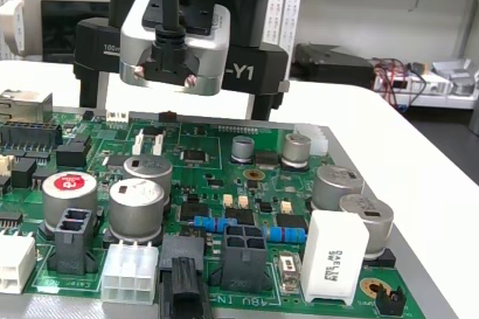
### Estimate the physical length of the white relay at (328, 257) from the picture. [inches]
1.0 in

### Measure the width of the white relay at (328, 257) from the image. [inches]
0.6 in

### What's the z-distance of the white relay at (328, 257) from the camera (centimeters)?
12.4 cm

